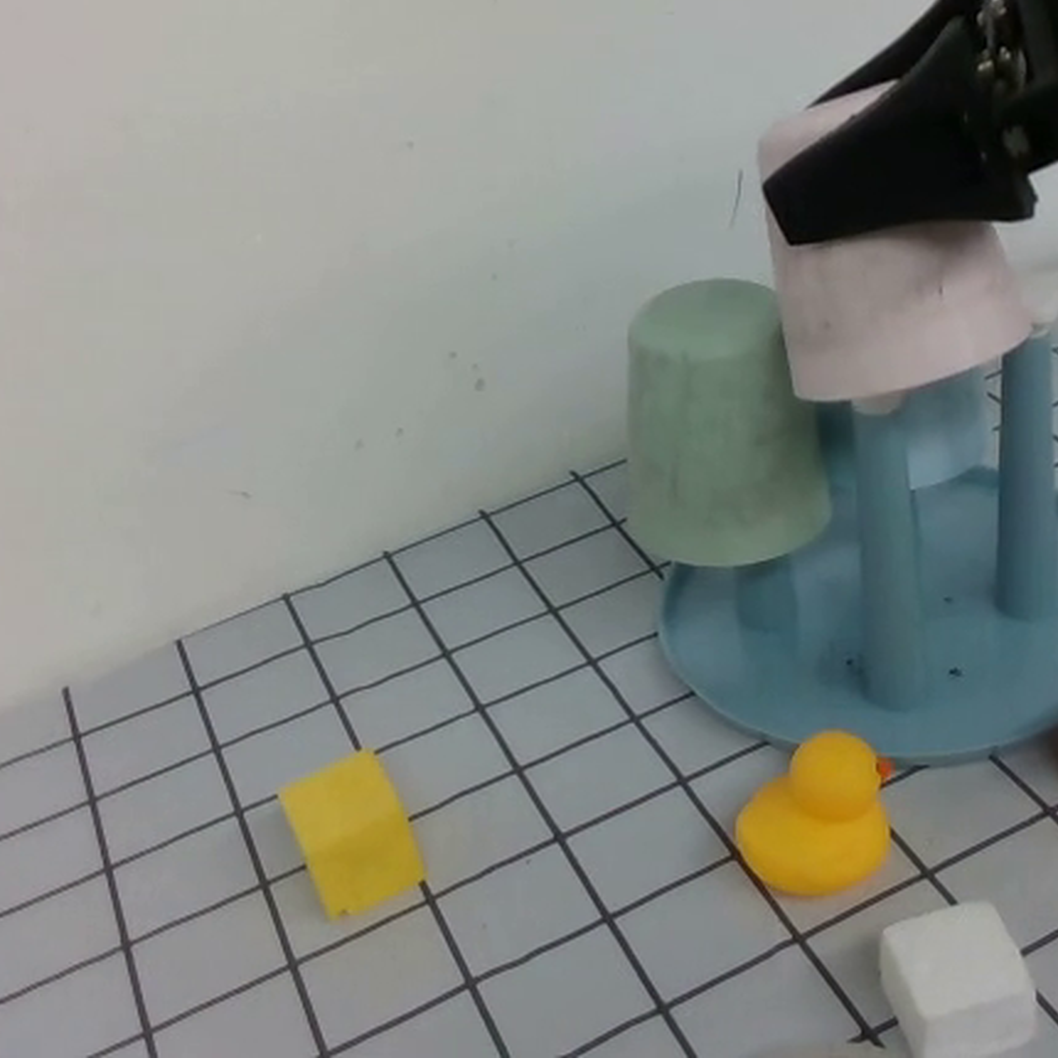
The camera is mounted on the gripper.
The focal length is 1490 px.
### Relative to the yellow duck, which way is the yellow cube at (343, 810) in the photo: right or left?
left

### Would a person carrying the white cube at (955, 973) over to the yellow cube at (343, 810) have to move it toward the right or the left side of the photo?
left

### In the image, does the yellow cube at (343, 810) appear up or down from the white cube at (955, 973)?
up

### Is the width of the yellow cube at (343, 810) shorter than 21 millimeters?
No

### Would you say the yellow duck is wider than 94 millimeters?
No

